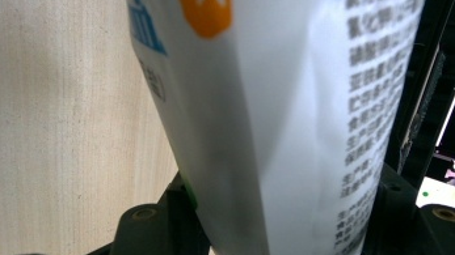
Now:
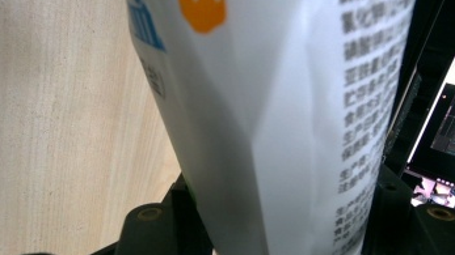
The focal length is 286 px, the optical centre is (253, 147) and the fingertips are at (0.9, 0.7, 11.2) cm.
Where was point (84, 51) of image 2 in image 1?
[99, 52]
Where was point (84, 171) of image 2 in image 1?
[109, 174]
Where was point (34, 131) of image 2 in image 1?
[58, 136]
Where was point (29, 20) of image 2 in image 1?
[43, 25]
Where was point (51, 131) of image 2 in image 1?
[74, 135]
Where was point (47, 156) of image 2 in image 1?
[73, 160]
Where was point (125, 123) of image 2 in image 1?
[145, 123]
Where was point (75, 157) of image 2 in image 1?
[99, 160]
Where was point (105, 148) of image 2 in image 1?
[127, 149]
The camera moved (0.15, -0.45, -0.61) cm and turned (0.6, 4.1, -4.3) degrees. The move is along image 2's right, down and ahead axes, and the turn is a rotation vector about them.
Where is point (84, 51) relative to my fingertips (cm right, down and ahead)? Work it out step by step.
In image 1: (99, 52)
Lens distortion: small
With the camera's turn undone = (99, 52) rotated by (-0.6, -4.1, 4.3) degrees = (80, 39)
Parallax in y = 39 − 51 = -12 px
Pixels from centre = 39 − 147 = -108 px
Depth = (focal length × move down − pixels from centre × move ahead) ÷ parallax = (286 × (-0.45) − (-108) × (-0.61)) ÷ (-12) = (-128.7 − 65.88) ÷ (-12) = -194.58 ÷ (-12) = 16.2 cm
Right of the camera = (x − centre x) × depth ÷ focal length = (84 − 253) × 16.2 ÷ 286 = -9.6 cm
Down from the camera = (y − centre y) × depth ÷ focal length = (51 − 147) × 16.2 ÷ 286 = -5.4 cm
Offset = (right, down, depth) − fingertips = (-9.6, -5.4, 16.2) − (0.9, 0.7, 11.2) = (-10.5, -6.1, 5.0) cm
Between the fingers? no
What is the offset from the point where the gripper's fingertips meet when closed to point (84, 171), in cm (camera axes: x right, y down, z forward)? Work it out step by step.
In image 1: (109, 174)
Lens distortion: small
With the camera's turn undone = (109, 174) rotated by (-0.6, -4.1, 4.3) degrees = (80, 166)
Parallax in y = 166 − 171 = -5 px, too small to triangulate
Estimated depth ≈ 19.5 cm
Right of the camera = (x − centre x) × depth ÷ focal length = (84 − 253) × 19.5 ÷ 286 = -11.5 cm
Down from the camera = (y − centre y) × depth ÷ focal length = (171 − 147) × 19.5 ÷ 286 = 1.6 cm
Offset = (right, down, depth) − fingertips = (-11.5, 1.6, 19.5) − (0.9, 0.7, 11.2) = (-12.4, 0.9, 8.3) cm
Between the fingers? no
